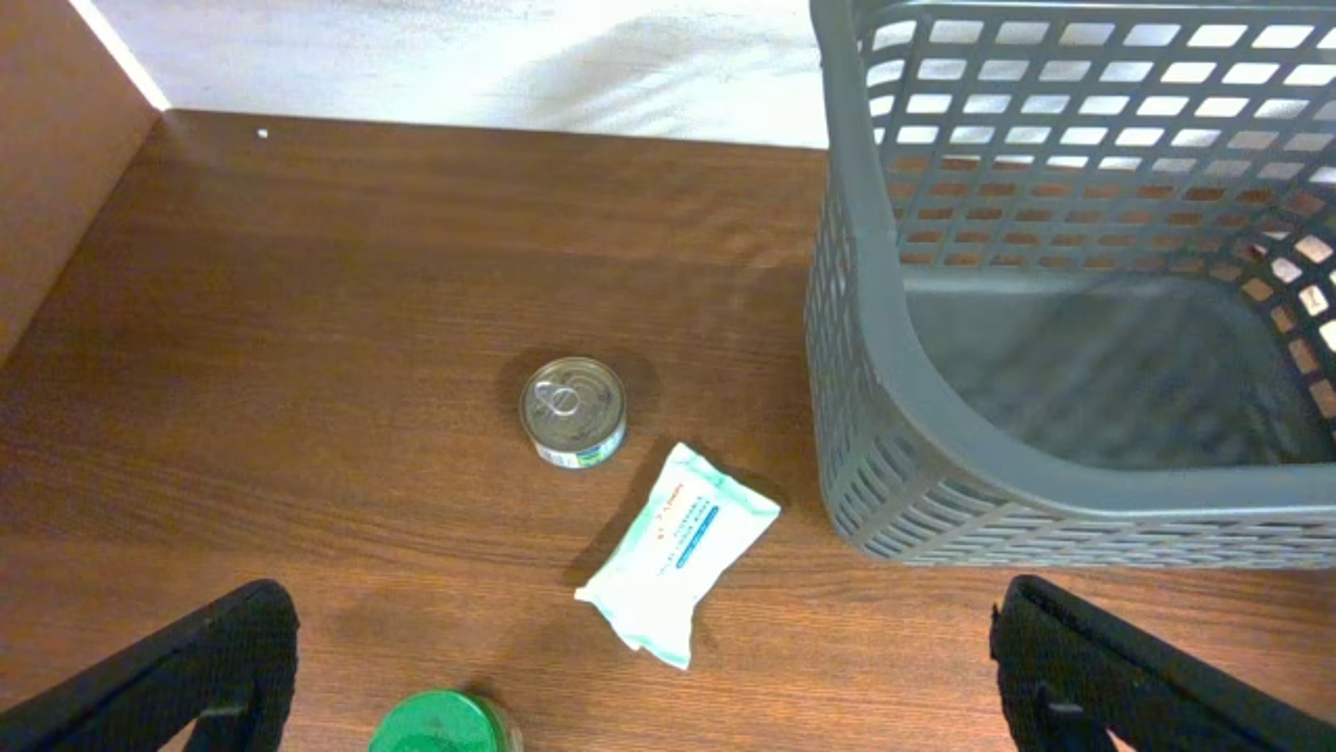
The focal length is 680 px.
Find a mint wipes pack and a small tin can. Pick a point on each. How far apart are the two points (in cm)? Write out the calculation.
Mint wipes pack: at (702, 521), depth ≈ 44.9 cm
Small tin can: at (573, 404), depth ≈ 48.3 cm
Difference across the image ≈ 11.8 cm
Depth difference = 48.3 − 44.9 = 3.4 cm
Distance = √(difference across the image² + depth difference²) = √(11.8² + 3.4²) = 12.3 cm
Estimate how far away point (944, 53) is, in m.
0.380
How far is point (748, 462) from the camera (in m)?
0.499
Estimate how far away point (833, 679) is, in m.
0.431
